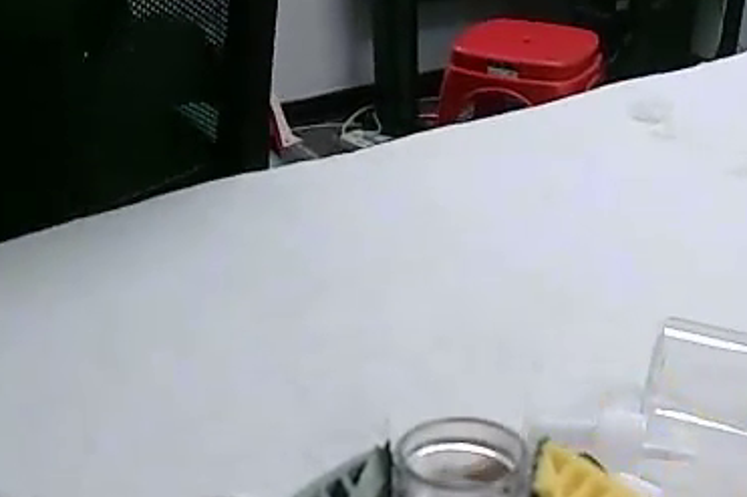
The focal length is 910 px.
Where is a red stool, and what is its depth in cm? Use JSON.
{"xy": [508, 65], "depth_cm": 157.4}
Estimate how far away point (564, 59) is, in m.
1.572
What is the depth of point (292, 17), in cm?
204.1
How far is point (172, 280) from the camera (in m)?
0.401
